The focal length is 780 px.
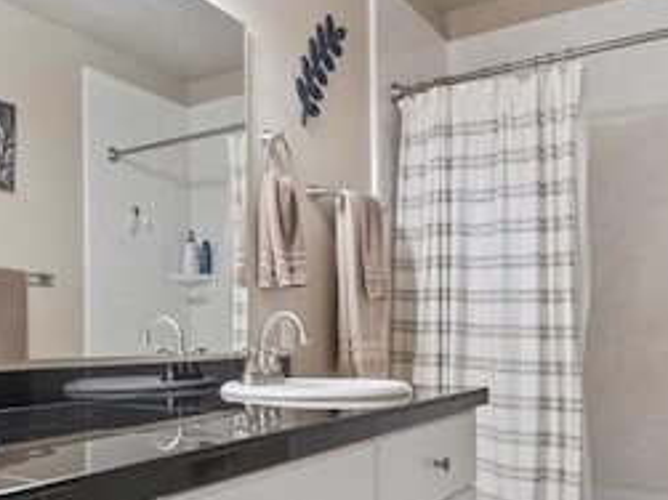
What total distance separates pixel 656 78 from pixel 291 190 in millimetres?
1848

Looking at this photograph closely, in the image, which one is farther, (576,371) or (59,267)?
(576,371)

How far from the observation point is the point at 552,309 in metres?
2.78

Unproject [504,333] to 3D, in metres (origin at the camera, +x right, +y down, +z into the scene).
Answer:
(0.55, 0.30, 2.83)

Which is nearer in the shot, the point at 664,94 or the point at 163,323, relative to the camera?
the point at 163,323

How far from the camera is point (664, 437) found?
331 cm

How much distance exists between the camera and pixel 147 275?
174cm

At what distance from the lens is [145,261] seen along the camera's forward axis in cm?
173

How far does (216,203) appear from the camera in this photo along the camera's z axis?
1998 millimetres

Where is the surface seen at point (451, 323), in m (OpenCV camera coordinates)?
(0.39, 0.27, 2.91)

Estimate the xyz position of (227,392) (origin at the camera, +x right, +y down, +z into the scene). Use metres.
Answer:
(-0.22, 0.30, 1.58)

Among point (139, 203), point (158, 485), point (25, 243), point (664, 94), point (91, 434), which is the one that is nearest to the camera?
point (158, 485)

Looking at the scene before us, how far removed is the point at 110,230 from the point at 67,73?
33cm

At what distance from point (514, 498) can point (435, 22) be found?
203cm

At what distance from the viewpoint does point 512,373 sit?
2.81 m

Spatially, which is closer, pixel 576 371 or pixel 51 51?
pixel 51 51

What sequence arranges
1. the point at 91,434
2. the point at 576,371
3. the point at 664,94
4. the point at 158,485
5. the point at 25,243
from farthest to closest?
the point at 664,94
the point at 576,371
the point at 25,243
the point at 91,434
the point at 158,485

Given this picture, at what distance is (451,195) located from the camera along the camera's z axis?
2964mm

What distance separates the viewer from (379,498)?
1411 millimetres

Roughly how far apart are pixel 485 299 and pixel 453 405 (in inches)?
47.2

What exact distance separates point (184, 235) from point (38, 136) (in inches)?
20.2

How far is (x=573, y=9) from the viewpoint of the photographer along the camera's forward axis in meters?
3.56

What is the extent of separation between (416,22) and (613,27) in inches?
30.2
